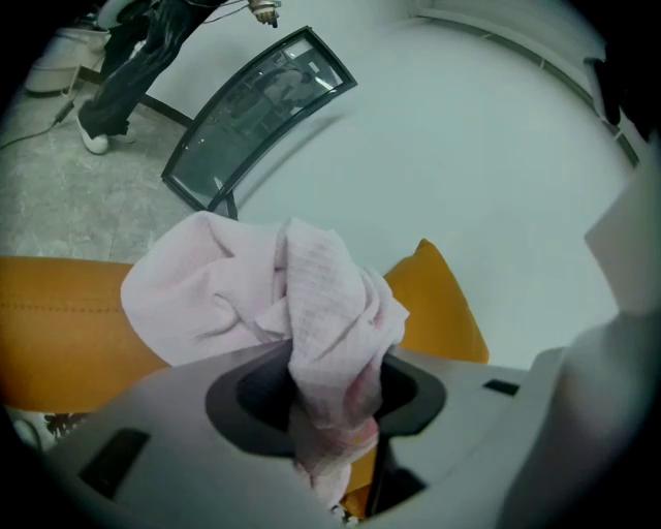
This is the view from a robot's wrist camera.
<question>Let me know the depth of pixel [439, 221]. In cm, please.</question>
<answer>Approximately 42.3 centimeters</answer>
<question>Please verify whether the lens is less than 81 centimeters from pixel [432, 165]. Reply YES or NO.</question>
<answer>YES</answer>
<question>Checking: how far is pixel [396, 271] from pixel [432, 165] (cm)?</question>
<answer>Approximately 45.0 centimeters</answer>
